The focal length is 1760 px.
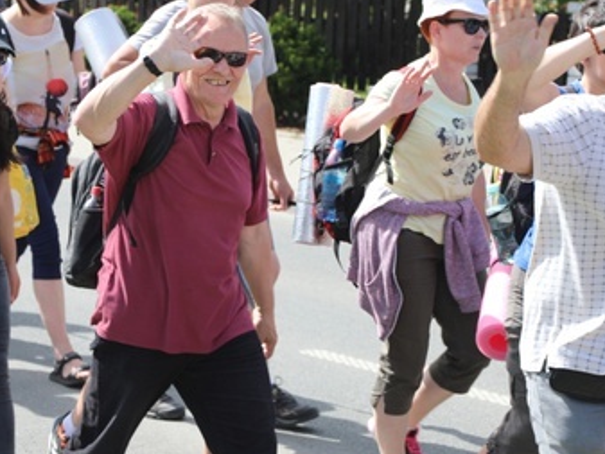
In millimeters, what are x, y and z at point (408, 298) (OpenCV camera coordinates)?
(365, 248, 6122)

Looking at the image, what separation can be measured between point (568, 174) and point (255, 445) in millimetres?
1345

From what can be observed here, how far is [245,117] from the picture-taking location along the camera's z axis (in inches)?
203

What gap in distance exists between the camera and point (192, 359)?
201 inches

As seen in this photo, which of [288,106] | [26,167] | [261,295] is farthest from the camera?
[288,106]

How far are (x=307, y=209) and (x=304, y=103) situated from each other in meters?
11.5

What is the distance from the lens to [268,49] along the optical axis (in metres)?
7.18

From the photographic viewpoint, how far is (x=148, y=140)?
4.90 m

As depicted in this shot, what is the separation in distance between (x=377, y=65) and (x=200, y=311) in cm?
1419

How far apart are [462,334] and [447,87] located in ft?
2.87

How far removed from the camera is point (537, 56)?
12.8ft

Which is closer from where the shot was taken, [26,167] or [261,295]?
[261,295]

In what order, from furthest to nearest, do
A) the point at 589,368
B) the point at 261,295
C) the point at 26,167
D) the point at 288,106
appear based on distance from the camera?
the point at 288,106 → the point at 26,167 → the point at 261,295 → the point at 589,368

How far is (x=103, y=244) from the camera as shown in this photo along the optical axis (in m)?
5.64

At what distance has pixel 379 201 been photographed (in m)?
6.20

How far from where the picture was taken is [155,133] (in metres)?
4.90

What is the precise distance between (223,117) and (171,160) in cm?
24

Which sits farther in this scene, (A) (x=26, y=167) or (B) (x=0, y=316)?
(A) (x=26, y=167)

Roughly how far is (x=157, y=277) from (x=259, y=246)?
485 mm

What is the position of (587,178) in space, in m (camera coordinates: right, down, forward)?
(0.68, -0.12, 4.22)

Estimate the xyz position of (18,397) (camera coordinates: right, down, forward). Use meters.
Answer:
(-1.23, 0.74, 7.63)

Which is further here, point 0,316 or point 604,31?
point 0,316

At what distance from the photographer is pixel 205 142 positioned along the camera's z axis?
4.97m
